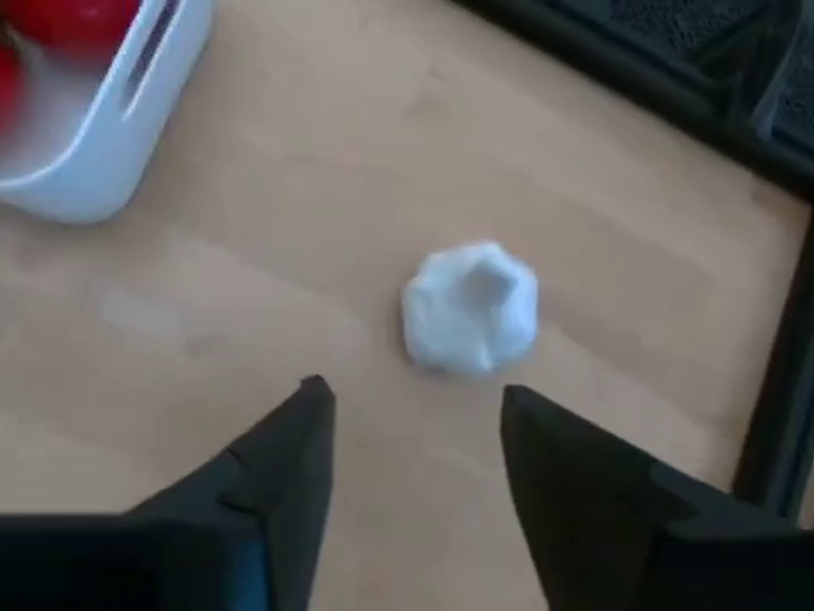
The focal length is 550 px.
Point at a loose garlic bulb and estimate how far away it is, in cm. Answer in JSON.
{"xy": [472, 306], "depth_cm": 21.4}
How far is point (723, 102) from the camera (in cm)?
27.6
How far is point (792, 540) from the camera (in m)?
0.042
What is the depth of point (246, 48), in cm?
24.9
